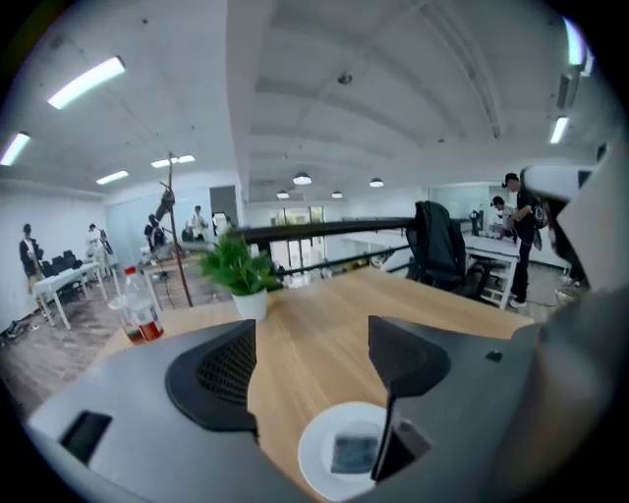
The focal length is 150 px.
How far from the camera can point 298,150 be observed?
4856mm

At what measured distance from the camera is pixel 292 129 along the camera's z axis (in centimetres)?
357.0

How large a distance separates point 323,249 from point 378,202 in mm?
4237

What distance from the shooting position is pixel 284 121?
10.461 ft

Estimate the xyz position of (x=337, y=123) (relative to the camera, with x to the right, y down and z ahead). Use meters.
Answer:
(0.642, -3.546, 3.394)

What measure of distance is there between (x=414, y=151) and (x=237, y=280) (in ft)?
23.694

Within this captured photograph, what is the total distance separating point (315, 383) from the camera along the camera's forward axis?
0.226 meters

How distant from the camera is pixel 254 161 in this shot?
5.173m

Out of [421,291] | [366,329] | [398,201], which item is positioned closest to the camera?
[366,329]

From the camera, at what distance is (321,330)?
37.5cm

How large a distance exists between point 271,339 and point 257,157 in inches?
247.75

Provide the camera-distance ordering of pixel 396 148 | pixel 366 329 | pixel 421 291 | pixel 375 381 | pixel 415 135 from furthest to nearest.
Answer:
pixel 396 148 → pixel 415 135 → pixel 421 291 → pixel 366 329 → pixel 375 381

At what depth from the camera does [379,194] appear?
6.956 metres

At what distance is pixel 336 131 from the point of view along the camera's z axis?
149.22 inches

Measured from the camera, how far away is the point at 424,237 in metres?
1.044

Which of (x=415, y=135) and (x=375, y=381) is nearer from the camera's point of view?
(x=375, y=381)

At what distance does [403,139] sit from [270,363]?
623.5cm

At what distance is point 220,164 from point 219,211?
1.671 metres

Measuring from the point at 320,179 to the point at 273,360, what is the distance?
8318 mm

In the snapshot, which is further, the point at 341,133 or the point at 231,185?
the point at 231,185

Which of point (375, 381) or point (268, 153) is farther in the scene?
point (268, 153)

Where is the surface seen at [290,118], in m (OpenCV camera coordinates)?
(-0.629, -3.432, 3.102)

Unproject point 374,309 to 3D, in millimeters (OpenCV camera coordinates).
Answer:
(194, 194, 441)
